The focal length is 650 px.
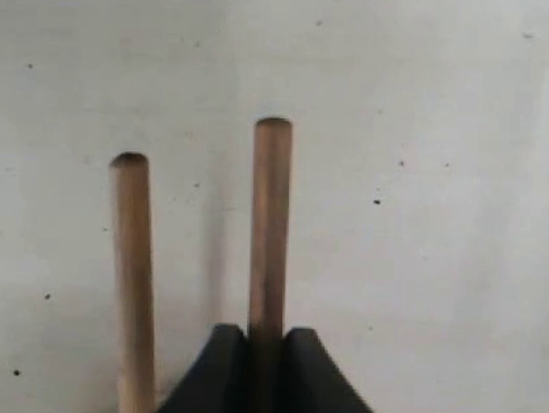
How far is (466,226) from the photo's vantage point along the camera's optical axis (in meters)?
0.18

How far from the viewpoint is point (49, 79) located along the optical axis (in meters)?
0.17

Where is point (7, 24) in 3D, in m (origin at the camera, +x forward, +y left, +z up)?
(0.162, 0.067, 0.046)

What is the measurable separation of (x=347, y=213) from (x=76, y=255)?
80mm

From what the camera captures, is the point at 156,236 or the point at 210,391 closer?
the point at 210,391

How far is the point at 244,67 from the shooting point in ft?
0.54

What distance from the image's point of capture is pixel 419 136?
0.17m

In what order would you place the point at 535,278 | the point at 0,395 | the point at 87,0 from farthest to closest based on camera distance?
the point at 0,395, the point at 535,278, the point at 87,0

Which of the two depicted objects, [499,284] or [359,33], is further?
[499,284]

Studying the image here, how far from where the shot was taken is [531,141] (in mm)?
168

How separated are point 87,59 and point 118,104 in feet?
0.04

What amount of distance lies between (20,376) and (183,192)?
0.09 metres

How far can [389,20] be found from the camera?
157mm

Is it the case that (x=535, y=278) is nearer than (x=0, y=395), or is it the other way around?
(x=535, y=278)

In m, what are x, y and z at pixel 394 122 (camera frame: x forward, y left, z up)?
(0.168, -0.031, 0.021)

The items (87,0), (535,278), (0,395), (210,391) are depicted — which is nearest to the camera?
(210,391)

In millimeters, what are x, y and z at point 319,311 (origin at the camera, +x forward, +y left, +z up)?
(193, -13, -31)

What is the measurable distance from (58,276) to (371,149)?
0.10m

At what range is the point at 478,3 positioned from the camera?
0.15 m

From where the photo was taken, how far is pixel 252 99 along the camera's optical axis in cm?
16.7

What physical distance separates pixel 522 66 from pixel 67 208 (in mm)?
126

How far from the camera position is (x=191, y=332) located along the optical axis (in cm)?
19.9

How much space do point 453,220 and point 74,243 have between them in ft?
0.35
